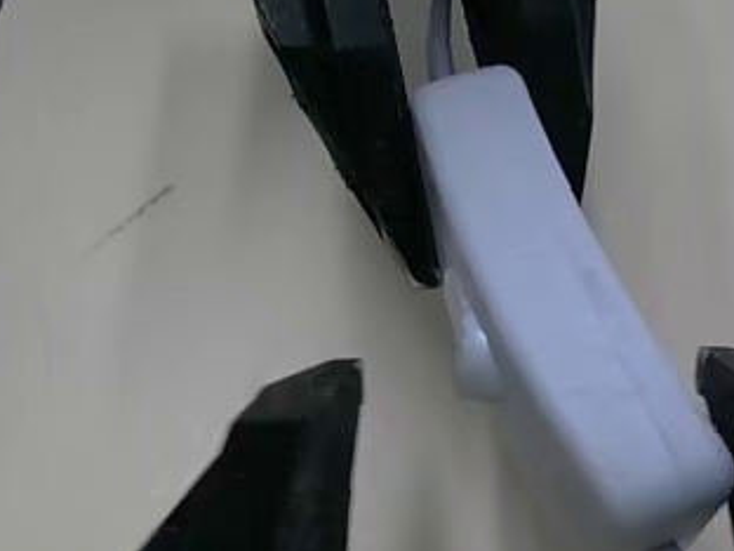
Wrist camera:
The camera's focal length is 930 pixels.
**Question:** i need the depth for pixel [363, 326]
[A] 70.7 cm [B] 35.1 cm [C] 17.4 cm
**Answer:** [C]

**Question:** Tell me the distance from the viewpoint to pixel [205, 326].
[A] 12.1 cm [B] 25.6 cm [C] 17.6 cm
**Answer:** [C]

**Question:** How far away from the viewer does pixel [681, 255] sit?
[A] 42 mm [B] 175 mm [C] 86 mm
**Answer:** [B]

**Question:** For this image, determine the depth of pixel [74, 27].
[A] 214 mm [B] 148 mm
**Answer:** [A]

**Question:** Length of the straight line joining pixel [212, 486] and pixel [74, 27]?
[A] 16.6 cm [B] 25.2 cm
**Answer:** [A]

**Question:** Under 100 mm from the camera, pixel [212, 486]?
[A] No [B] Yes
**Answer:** [B]

